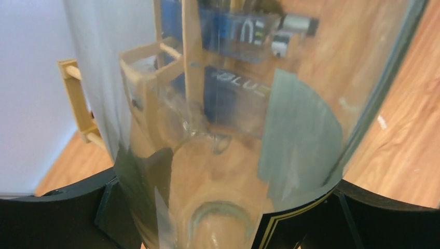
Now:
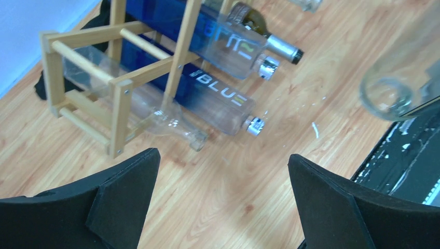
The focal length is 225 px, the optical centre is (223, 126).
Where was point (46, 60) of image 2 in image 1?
[66, 88]
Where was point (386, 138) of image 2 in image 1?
out of view
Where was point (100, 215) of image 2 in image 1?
on the gripper
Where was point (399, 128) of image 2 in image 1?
out of view
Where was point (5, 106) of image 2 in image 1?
[71, 149]
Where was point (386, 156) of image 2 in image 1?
out of view
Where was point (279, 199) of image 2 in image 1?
hidden
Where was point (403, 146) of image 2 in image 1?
out of view
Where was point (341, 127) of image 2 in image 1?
[418, 109]
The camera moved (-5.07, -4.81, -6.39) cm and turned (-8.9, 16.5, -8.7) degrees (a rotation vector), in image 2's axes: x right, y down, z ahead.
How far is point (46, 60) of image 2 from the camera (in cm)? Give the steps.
Same point in image 1: (66, 88)
Lens distortion: small
Corrected for the turn = (66, 88) rotated by (8.9, -16.5, 8.7) degrees = (-59, -7)
Disparity in x = -59 − 46 = -105 px
Pixels from centre = -59 − 223 = -282 px
Depth = (focal length × move right − pixels from centre × move ahead) ÷ disparity = (225 × (-5.07) − (-282) × (-6.39)) ÷ (-105) = (-1140.75 − 1801.98) ÷ (-105) = -2942.73 ÷ (-105) = 28.0 cm
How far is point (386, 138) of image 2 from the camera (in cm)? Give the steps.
Same point in image 1: out of view, so can't triangulate
Depth ≈ 44.9 cm
